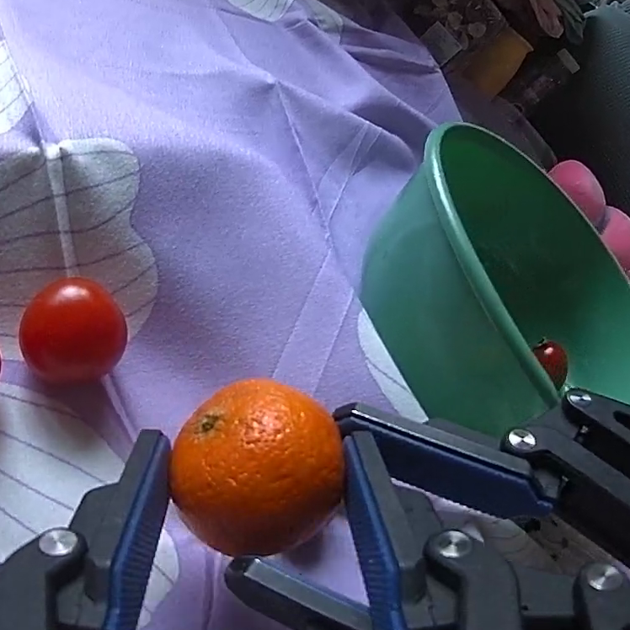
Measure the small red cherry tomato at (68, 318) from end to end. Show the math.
Physical size ~ 3.0 cm
Opposite edges: (59, 280), (84, 381)
Size in pixels = sqrt((84 - 59)**2 + (381 - 280)**2) = 104 px
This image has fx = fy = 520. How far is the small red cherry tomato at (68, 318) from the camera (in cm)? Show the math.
Depth = focal length * physical size / size in pixels = 520 * 3.0 / 104 = 15.0 cm
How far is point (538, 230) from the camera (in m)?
0.30
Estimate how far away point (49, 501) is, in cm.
13.1
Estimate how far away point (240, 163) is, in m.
0.20
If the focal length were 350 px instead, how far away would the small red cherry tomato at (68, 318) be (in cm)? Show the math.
Depth = focal length * physical size / size in pixels = 350 * 3.0 / 104 = 10.1 cm
